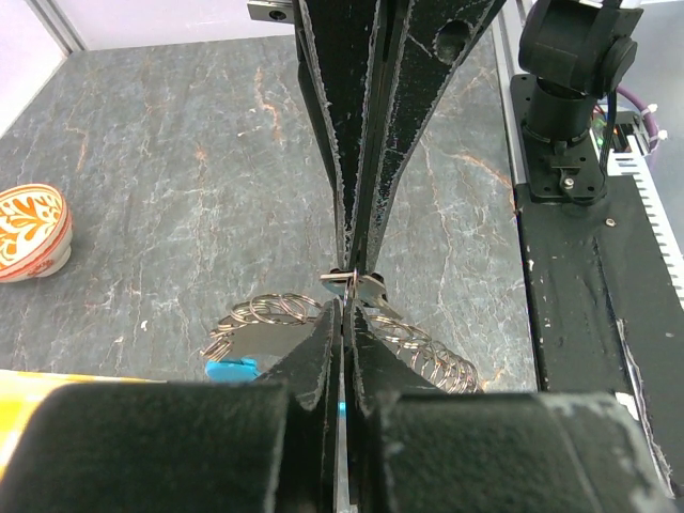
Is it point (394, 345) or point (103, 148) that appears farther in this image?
point (103, 148)

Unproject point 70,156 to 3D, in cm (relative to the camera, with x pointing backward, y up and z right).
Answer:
(-55.9, 13.7, -37.5)

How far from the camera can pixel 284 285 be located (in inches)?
15.77

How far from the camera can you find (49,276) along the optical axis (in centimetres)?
44.7

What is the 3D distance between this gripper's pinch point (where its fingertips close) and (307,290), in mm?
249

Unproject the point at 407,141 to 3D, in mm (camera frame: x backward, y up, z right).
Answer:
(-115, 32, 16)

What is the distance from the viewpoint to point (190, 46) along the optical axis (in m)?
0.680

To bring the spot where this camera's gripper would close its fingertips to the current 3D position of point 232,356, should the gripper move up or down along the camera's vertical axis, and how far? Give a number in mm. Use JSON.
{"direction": "down", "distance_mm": 25}

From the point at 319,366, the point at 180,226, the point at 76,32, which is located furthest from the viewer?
the point at 76,32

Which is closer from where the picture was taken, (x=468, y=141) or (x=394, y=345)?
(x=394, y=345)

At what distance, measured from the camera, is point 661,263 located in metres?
0.357

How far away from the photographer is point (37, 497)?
1.13 inches

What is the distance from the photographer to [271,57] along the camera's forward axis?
0.628 metres

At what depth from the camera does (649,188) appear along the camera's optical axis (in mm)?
404

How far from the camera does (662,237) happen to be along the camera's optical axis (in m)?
0.374

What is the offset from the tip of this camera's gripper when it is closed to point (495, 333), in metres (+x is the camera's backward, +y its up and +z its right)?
(-0.199, -0.045, 0.124)

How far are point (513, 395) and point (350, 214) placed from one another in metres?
0.101

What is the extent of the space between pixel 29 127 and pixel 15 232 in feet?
0.824

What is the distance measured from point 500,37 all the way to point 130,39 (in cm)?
62.6

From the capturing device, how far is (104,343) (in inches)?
15.44

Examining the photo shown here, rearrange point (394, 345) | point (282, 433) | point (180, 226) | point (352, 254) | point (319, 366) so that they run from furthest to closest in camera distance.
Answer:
point (180, 226), point (394, 345), point (352, 254), point (319, 366), point (282, 433)

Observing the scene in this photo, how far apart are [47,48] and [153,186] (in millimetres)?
448

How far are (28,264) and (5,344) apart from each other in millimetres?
85

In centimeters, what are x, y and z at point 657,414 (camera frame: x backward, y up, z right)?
(-29.6, -11.2, 22.1)

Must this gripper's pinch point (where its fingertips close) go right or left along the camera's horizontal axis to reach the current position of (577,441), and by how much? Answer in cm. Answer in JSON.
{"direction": "right", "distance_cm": 1.9}

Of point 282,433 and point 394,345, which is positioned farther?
point 394,345

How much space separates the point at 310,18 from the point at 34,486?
0.318ft
